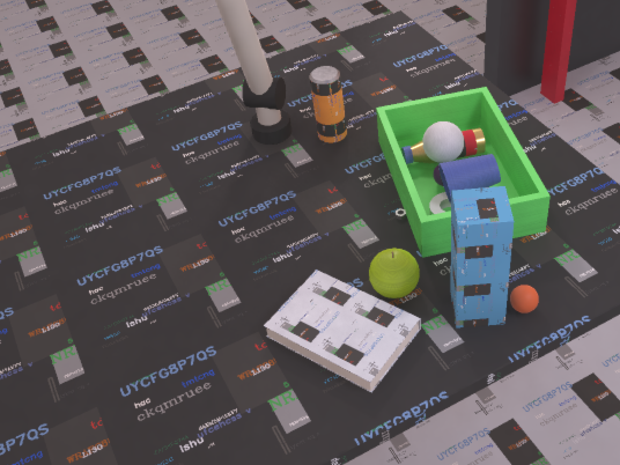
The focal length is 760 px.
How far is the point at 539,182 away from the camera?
114.7cm

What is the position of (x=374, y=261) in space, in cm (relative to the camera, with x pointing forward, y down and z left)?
(109.7, 4.2, -9.2)

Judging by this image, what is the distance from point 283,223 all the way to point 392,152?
214 millimetres

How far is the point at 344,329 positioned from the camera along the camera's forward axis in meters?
1.059

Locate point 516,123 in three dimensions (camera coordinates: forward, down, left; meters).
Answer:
(1.375, -0.200, -0.376)

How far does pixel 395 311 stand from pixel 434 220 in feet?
0.501

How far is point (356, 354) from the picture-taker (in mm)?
1025

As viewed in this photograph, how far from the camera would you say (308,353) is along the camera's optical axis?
1054mm

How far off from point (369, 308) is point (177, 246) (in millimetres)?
356

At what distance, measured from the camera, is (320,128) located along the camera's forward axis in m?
1.380

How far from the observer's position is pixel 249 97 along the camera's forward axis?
1.361 metres

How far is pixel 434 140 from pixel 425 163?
101 mm

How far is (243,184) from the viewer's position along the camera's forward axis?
1.347 m

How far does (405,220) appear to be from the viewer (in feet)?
4.042

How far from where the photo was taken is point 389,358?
1.014 m

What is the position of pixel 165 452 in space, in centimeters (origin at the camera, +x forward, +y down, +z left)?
(98.7, 28.2, 18.3)
